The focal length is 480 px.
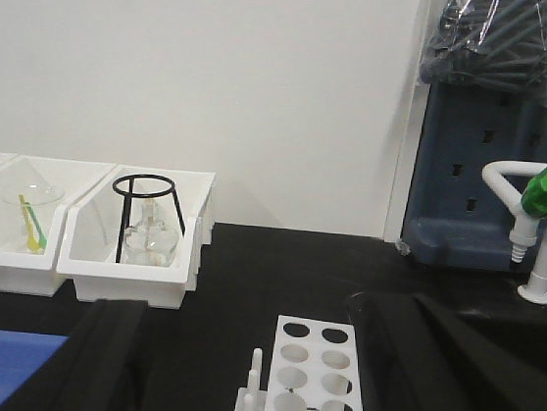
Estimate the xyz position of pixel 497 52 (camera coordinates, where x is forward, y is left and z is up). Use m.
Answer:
(0.646, -0.291, 0.200)

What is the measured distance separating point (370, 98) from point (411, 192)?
0.546 ft

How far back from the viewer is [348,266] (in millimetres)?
740

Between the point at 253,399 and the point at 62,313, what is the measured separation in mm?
299

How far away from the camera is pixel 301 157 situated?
80.2cm

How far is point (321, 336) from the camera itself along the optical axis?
42.2 cm

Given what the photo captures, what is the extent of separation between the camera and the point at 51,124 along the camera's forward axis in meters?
0.798

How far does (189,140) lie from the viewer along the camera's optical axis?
79.9 centimetres

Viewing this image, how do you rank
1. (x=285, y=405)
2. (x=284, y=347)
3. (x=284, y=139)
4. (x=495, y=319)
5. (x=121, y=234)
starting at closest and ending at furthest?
(x=285, y=405)
(x=284, y=347)
(x=121, y=234)
(x=495, y=319)
(x=284, y=139)

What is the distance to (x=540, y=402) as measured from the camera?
71mm

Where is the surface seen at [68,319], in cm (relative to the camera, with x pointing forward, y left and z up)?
(56.5, 24.0, -13.3)

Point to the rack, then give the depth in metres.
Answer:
(311,379), 0.374 metres

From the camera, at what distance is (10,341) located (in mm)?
478

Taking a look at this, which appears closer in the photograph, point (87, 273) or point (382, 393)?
point (382, 393)

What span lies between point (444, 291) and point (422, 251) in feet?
0.223

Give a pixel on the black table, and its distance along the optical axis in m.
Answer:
(270, 266), 0.720 m

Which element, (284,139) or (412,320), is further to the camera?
(284,139)

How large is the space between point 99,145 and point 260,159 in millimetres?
271

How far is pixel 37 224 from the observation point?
642 millimetres
